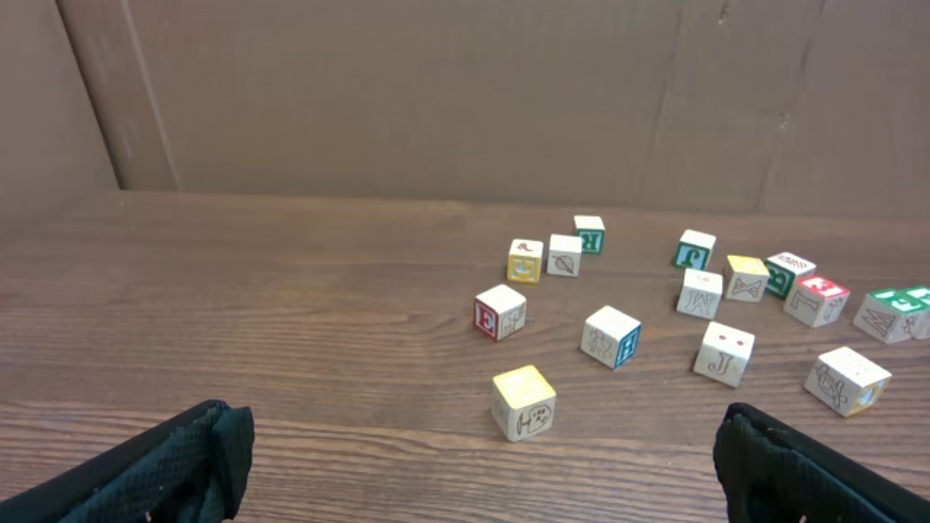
If the blue-edged cube at pixel column 612, row 329 were slid straight up to the top edge of the photo, would it still be in the right half?

yes

If the photo were rotated 90 degrees counterclockwise, would the blue-edged cube at pixel column 612, row 329 appear above or below the pale cube at pixel column 847, row 382?

below

